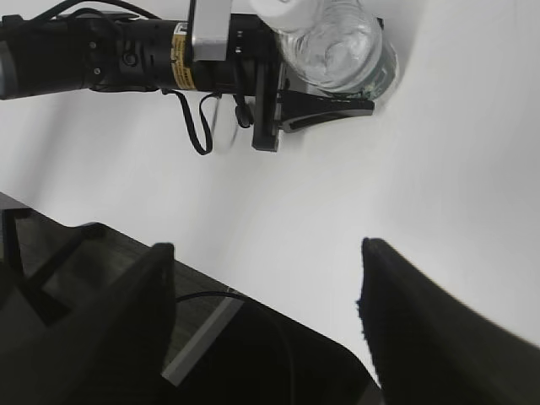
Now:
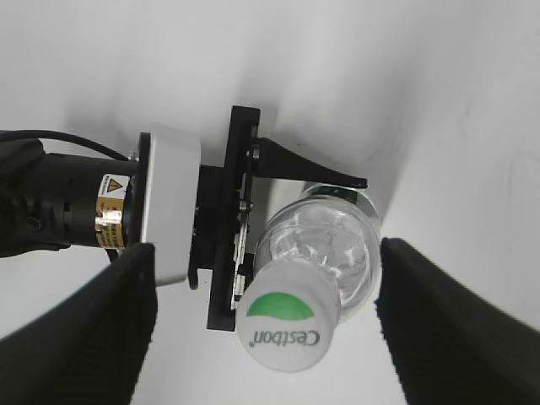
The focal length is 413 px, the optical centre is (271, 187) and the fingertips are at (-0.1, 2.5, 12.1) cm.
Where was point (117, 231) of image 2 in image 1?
[188, 72]
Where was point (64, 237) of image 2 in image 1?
[150, 72]
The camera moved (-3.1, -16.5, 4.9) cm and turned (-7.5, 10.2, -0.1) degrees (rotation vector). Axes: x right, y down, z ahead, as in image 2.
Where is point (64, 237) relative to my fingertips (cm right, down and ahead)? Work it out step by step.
In image 1: (150, 72)
Lens distortion: small
With the camera's turn undone = (150, 72) rotated by (7.5, -10.2, 0.1) degrees = (56, -1)
Shift in y = -1 - 237 = -238 px
Pixels from centre = -1 - 187 = -188 px
Depth = (focal length * move down - pixels from centre * move ahead) / shift = (413 * (-16.5) - (-188) * 4.9) / (-238) = (-6814.5 - (-921.2)) / (-238) = -5893.3 / (-238) = 24.8 cm
Right of the camera = (x - centre x) * depth / focal length = (64 - 271) * 24.8 / 413 = -12.4 cm
Down from the camera = (y - centre y) * depth / focal length = (237 - 187) * 24.8 / 413 = 3.0 cm
Offset = (right, down, depth) - fingertips = (-12.4, 3.0, 24.8) - (-0.1, 2.5, 12.1) = (-12.3, 0.5, 12.7) cm
Between the fingers? no
